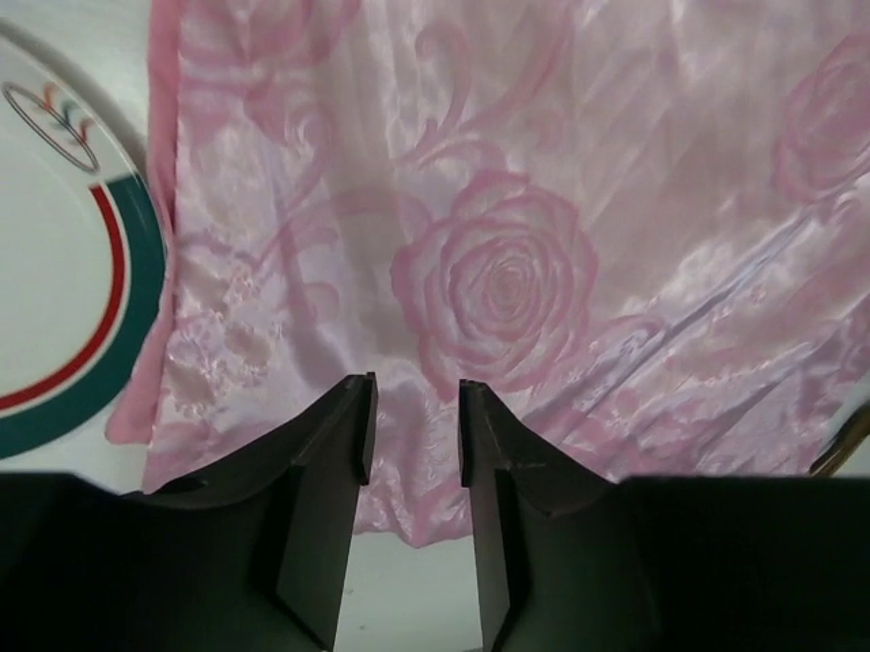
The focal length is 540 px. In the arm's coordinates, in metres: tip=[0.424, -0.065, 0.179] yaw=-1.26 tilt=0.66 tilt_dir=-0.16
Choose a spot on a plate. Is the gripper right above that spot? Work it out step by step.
Plate: pixel (55, 313)
Where the gripper would land: (332, 281)
Error right in the image: about -0.131 m
Error up in the image: about -0.007 m
Image right, in the arm's axes = (cos(yaw), sin(yaw)) = (cos(-1.26), sin(-1.26)) = (0.306, -0.952)
Image up, in the arm's axes = (-sin(yaw), cos(yaw)) = (0.952, 0.306)
Move = error right * image right + error up * image up = -0.131 * (0.306, -0.952) + (-0.007) * (0.952, 0.306) = (-0.047, 0.123) m
Target = tip + move = (0.424, -0.065) + (-0.047, 0.123) = (0.377, 0.058) m
Distance to move = sqrt((-0.047)^2 + 0.123^2) = 0.132 m
Lined up (within 0.02 m)? 0.132 >= 0.02, so no
